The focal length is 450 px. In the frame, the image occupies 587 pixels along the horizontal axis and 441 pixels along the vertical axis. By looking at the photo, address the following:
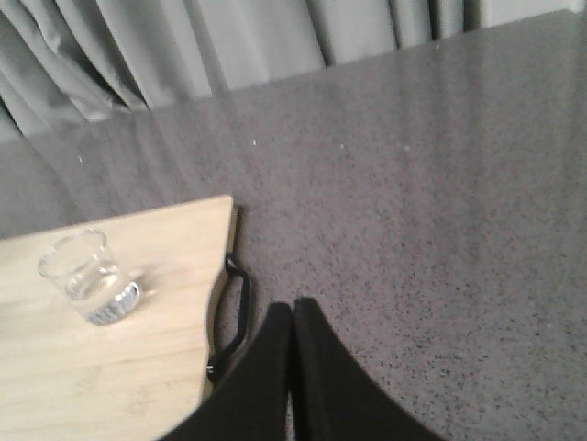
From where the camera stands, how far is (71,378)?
0.315m

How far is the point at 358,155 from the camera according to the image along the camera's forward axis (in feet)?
1.547

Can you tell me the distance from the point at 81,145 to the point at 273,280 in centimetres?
45.8

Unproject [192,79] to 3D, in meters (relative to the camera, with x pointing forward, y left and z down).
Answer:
(0.721, 0.167, -0.210)

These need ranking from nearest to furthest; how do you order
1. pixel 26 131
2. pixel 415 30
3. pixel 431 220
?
pixel 431 220 < pixel 415 30 < pixel 26 131

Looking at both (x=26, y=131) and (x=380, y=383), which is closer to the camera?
(x=380, y=383)

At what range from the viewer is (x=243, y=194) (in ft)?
1.531

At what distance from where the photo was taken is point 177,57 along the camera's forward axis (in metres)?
0.702

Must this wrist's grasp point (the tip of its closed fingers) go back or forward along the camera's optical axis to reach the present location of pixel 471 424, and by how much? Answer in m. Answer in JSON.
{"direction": "forward", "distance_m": 0.129}

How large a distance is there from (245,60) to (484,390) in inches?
23.10

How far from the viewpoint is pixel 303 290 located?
0.347 metres

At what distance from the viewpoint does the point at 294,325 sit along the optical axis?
9.9cm

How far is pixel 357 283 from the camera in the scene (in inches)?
13.37

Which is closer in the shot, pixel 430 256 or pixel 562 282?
pixel 562 282

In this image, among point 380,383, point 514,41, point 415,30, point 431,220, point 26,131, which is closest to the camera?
point 380,383

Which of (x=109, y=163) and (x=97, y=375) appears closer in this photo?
(x=97, y=375)

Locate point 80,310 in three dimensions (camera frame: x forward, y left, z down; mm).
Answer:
(336, 161, 74)

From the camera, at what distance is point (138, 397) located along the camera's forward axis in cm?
28.9

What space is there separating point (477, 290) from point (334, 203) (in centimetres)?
15.5

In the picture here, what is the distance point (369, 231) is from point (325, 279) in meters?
0.061

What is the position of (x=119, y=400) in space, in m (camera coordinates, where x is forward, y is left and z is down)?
(0.291, 0.114, 0.121)

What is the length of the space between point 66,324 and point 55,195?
0.264 metres

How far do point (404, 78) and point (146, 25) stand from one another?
0.379 metres

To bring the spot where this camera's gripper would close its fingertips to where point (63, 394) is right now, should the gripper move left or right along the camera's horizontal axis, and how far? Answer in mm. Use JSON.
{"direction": "left", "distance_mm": 158}

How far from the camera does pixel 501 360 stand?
0.882ft

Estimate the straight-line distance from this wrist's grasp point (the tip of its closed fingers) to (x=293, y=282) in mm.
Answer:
239

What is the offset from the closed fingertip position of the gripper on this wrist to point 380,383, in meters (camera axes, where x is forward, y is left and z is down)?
(0.158, -0.050, 0.073)
